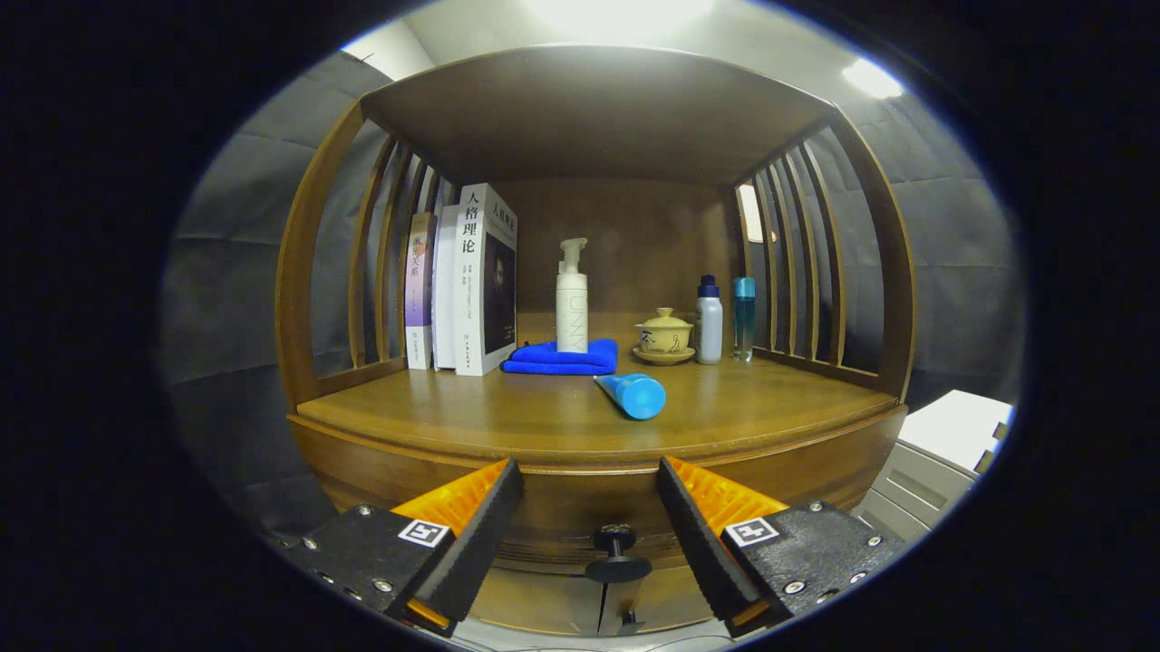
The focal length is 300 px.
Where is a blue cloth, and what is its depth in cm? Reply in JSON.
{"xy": [537, 359], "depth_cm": 35.6}
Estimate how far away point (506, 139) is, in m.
0.317
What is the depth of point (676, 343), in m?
0.380
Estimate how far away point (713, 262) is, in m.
0.484
